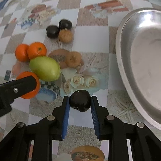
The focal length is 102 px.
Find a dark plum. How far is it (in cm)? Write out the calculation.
Location: (80, 101)
Endpoints: (80, 89), (80, 111)
Span in pixels = 111 − 89 = 22 px
True span ≈ 2.6 cm
Distance from the camera = focal length × true span ÷ span in pixels = 102 × 2.6 ÷ 22 = 12.1 cm
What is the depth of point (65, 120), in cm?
8.0
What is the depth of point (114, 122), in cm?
7.2
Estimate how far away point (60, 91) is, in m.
0.162
